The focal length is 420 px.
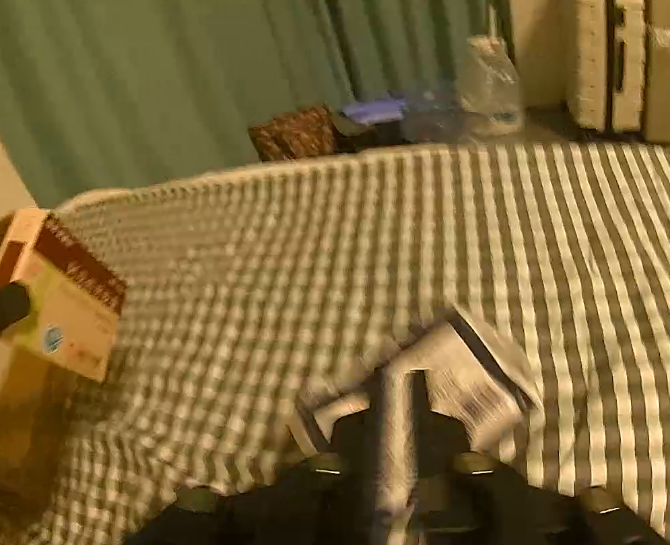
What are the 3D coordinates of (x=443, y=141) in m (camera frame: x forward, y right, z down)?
(1.430, 0.387, -0.481)

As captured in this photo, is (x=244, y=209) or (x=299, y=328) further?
(x=244, y=209)

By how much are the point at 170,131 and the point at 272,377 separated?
957 mm

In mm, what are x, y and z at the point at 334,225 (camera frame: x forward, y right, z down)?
(382, -1, -43)

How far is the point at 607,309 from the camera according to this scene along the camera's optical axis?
23.6 centimetres

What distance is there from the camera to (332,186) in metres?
0.416

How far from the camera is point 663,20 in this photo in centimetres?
87.0

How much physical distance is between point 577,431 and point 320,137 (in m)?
1.562

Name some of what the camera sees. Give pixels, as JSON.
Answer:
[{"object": "carton", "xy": [7, 401]}, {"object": "silvery foil packet", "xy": [451, 367]}]

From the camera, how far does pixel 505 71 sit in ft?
3.901

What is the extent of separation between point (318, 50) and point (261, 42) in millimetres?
425

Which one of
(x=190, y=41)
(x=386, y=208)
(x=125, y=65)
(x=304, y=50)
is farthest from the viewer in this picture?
(x=304, y=50)

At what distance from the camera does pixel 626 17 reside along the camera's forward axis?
93.0 centimetres

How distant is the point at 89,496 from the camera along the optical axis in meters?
0.261

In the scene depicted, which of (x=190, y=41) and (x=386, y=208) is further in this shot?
(x=190, y=41)

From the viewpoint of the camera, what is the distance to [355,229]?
0.370 metres

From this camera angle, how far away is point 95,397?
0.331m

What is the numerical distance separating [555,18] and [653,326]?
172.4cm
